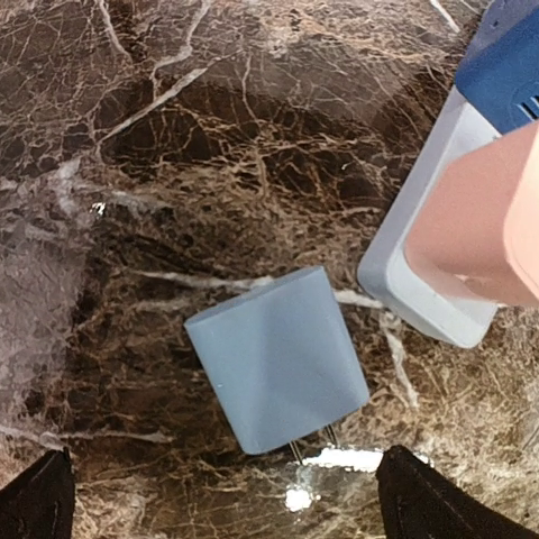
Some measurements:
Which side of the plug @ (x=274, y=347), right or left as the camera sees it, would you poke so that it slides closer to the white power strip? left
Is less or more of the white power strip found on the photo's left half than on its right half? less
